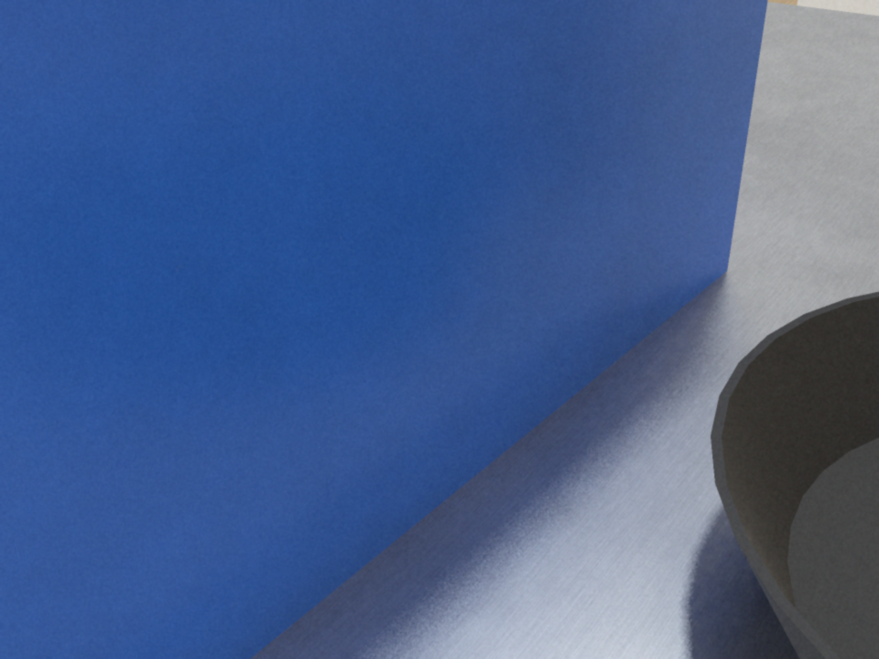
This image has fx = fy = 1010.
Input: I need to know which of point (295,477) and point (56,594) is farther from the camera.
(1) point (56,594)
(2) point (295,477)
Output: 2
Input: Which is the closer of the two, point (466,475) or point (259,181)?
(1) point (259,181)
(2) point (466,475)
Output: 1
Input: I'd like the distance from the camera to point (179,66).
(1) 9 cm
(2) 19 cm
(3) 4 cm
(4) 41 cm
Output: 2
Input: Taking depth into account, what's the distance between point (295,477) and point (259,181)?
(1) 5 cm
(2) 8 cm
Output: 2
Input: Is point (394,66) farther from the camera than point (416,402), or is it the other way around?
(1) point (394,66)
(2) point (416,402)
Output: 2
